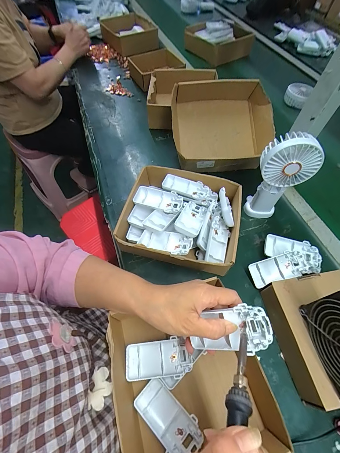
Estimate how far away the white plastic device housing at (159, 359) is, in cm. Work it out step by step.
Edge pixels: (125, 366), (192, 355)
Physical size ≈ 10.0 cm
Apparent size = √((192 − 125)² + (366 − 355)²) = 68 px
Focal length ≈ 210 px
Depth = focal length × physical size ÷ apparent size = 210 × 10.0 ÷ 68 = 30.9 cm
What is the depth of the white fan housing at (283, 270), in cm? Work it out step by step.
Edge pixels: (251, 276), (312, 257)
Physical size ≈ 11.7 cm
Apparent size = √((312 − 251)² + (276 − 257)²) = 64 px
Depth = focal length × physical size ÷ apparent size = 210 × 11.7 ÷ 64 = 38.4 cm
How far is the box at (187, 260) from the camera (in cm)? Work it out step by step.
Edge pixels: (122, 208), (239, 238)
Physical size ≈ 23.7 cm
Apparent size = √((239 − 122)² + (238 − 208)²) = 121 px
Depth = focal length × physical size ÷ apparent size = 210 × 23.7 ÷ 121 = 41.1 cm
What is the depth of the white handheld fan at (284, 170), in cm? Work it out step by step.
Edge pixels: (243, 209), (317, 140)
Physical size ≈ 19.0 cm
Apparent size = √((317 − 243)² + (209 − 140)²) = 101 px
Depth = focal length × physical size ÷ apparent size = 210 × 19.0 ÷ 101 = 39.5 cm
